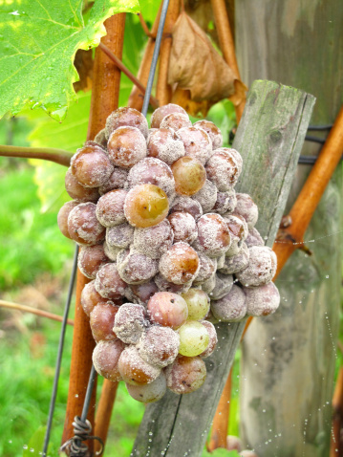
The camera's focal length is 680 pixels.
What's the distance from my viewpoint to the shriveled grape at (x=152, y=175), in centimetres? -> 22.9 centimetres
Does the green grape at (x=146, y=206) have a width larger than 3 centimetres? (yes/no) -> no
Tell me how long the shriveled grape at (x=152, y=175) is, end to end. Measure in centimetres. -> 1.5 centimetres
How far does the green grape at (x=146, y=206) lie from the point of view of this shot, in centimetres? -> 22.2 centimetres
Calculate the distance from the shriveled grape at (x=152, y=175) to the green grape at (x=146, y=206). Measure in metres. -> 0.013 metres
